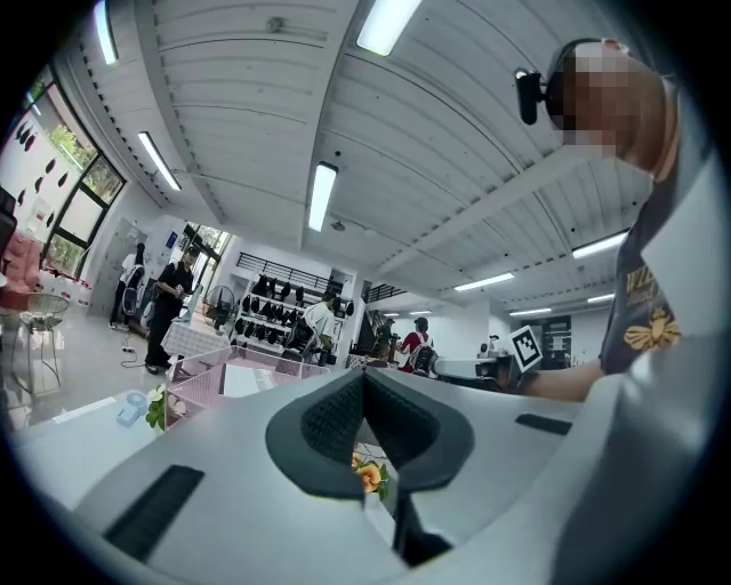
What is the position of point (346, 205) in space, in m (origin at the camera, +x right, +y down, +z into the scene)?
(-0.250, -1.200, 2.325)

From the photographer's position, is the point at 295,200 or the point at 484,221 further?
the point at 295,200

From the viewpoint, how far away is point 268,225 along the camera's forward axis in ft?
10.497

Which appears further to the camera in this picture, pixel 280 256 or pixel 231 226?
pixel 280 256

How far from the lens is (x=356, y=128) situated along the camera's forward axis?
4.104 feet

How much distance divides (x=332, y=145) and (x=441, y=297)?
447.9 cm

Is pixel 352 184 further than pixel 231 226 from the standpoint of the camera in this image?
No

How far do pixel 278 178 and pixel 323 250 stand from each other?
6.523 ft

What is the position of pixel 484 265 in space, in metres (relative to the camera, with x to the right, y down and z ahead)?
(2.398, -0.456, 3.004)

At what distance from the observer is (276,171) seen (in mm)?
1851

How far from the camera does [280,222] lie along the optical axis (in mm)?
3018

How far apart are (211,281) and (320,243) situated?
6521mm

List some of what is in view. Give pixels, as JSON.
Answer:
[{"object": "organizer", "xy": [217, 369]}]

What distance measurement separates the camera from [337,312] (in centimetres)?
334.3

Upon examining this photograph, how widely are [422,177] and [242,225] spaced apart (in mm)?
3740

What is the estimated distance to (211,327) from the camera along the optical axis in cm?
199.0

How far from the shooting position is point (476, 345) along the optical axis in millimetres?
4343

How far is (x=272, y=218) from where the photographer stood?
2.934 metres
